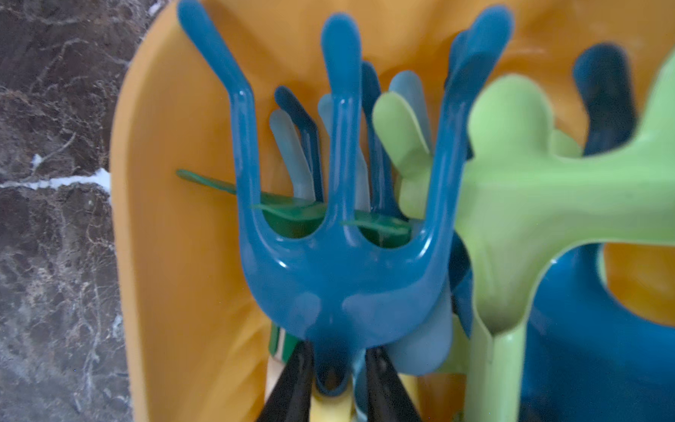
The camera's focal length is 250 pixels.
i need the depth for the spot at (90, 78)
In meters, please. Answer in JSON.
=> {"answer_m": 0.144}
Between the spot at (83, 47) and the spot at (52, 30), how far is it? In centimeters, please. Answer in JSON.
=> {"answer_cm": 2.4}
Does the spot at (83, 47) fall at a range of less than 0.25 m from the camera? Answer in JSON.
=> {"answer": true}
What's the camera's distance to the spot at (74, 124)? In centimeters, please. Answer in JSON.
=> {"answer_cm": 14.9}
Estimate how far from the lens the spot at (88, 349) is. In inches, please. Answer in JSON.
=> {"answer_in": 6.5}
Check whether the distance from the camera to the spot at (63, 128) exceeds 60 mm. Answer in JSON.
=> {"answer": true}
